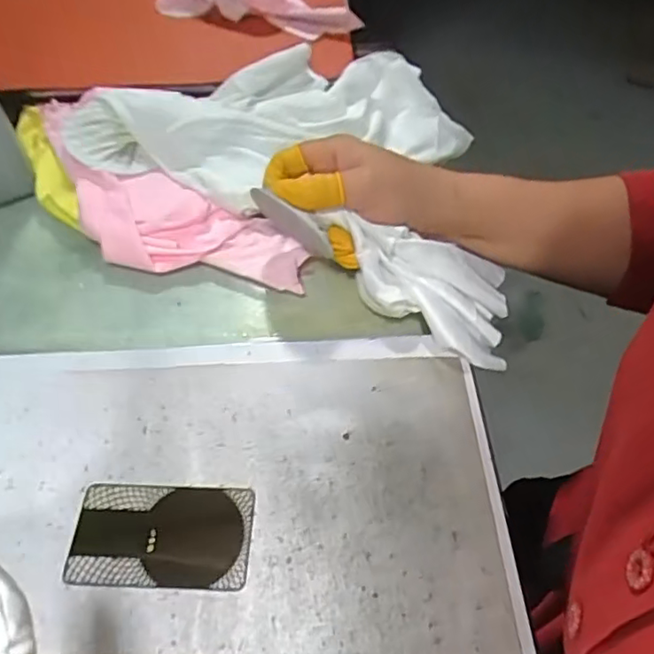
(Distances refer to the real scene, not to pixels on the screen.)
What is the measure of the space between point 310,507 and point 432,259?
0.160 m

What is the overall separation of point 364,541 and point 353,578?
0.018 meters

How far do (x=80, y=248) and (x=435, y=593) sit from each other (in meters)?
0.315

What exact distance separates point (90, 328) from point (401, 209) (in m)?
0.206

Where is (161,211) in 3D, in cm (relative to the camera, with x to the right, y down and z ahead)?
(-11.2, -7.8, 40.9)

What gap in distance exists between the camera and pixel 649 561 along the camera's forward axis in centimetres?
18.3

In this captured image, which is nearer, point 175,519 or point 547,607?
point 175,519

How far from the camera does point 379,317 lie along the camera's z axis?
0.377m

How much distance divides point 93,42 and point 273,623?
2.133ft

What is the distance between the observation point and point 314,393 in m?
0.341

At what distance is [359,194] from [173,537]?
0.211m

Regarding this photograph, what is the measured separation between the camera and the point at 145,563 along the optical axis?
289mm

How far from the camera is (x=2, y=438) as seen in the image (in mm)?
328

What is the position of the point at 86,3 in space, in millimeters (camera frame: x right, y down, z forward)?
(-237, -319, 594)

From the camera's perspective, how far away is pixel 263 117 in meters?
0.440

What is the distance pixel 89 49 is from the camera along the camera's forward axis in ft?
2.281

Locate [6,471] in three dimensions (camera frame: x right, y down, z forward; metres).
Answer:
(-0.168, 0.076, 0.317)

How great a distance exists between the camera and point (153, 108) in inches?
17.26

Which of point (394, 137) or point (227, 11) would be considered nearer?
point (394, 137)

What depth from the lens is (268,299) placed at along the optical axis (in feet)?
1.265

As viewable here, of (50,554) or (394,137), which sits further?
(394,137)

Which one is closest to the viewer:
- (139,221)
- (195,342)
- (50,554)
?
(50,554)

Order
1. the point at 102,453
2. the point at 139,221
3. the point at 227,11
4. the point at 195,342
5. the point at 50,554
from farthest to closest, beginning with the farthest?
the point at 227,11 > the point at 139,221 > the point at 195,342 > the point at 102,453 > the point at 50,554
